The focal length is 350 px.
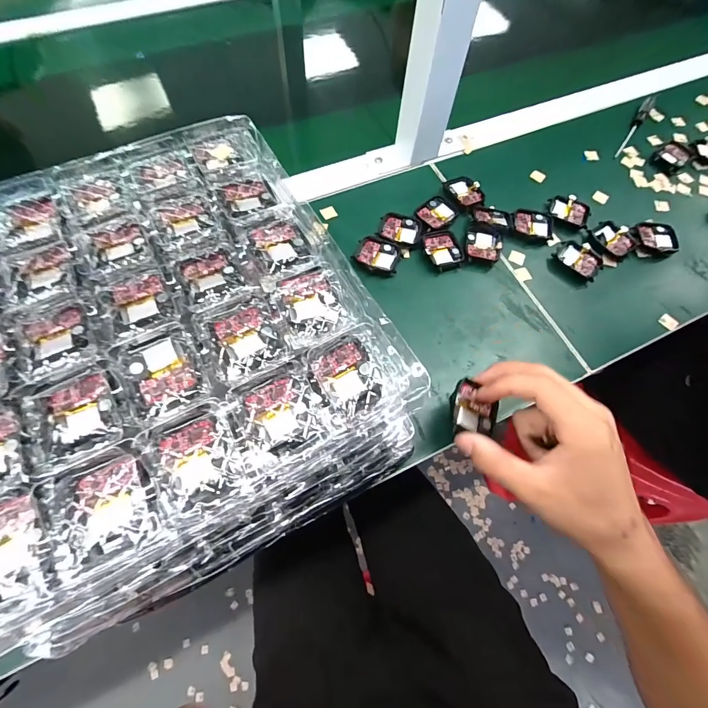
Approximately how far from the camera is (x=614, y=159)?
0.445 m

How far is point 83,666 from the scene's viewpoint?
0.763 metres

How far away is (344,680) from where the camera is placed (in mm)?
360

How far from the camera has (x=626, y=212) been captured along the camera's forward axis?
406 millimetres

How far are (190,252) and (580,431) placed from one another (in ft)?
0.927

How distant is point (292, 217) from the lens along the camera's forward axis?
26.0 centimetres

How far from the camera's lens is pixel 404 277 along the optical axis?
365mm

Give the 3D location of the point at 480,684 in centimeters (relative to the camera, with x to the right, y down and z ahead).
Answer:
(12.0, 31.4, 33.6)

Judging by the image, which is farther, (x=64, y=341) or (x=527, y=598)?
(x=527, y=598)

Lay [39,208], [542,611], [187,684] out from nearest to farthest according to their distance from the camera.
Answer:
1. [39,208]
2. [187,684]
3. [542,611]

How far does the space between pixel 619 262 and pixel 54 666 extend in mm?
1264

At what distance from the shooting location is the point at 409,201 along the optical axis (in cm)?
39.4

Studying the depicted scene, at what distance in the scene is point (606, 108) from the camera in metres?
0.472

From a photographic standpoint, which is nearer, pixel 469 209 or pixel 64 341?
pixel 64 341

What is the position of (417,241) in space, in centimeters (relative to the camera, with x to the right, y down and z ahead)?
(6.8, -11.9, 37.4)

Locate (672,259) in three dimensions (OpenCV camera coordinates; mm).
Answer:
(352, -105, 391)

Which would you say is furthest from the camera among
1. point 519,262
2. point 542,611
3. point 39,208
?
point 542,611

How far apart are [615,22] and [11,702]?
250.5 cm

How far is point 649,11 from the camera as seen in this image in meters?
1.089

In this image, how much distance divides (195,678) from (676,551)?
1.270 meters

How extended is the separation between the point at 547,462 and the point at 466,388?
0.073m

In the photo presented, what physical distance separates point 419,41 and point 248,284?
0.291 m

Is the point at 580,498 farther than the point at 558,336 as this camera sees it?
No
